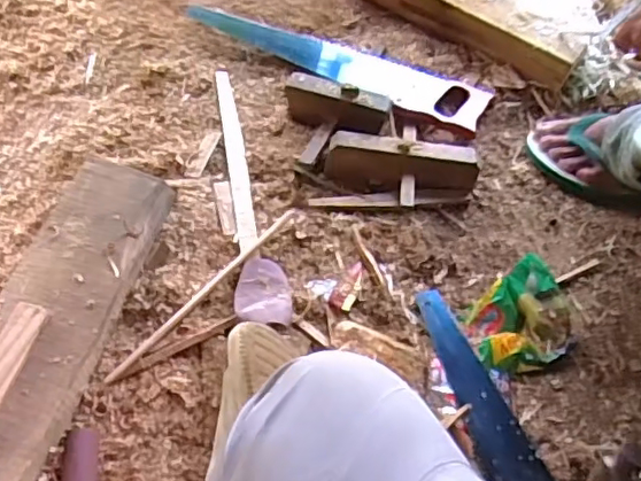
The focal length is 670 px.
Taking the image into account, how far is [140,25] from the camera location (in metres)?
1.018

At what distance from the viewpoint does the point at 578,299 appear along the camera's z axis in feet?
2.640

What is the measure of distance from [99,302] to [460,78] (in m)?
0.599

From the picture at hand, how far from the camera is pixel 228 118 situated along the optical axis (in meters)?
0.925

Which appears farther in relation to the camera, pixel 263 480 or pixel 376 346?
pixel 376 346

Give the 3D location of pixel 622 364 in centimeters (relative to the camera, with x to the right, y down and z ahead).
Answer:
(34.3, 14.1, 76.3)

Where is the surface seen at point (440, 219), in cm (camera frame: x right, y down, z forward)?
(15.4, -2.7, 86.0)

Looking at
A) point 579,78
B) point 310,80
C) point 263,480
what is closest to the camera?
point 263,480

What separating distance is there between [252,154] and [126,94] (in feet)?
0.704

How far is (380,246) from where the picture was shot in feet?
2.720

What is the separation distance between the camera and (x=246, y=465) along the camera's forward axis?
0.496m

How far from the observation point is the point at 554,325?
0.769 meters

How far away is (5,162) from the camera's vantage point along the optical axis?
916mm

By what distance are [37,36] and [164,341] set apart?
55.4 cm

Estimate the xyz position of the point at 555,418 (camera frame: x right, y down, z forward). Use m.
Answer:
(0.257, 0.195, 0.734)

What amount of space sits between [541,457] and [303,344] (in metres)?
0.280

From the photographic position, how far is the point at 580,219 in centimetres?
87.7

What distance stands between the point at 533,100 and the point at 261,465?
724mm

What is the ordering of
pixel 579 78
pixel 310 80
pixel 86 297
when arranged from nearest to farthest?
pixel 86 297, pixel 310 80, pixel 579 78

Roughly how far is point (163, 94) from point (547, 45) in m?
0.554

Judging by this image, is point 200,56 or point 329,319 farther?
point 200,56

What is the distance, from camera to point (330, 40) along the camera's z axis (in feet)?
3.359
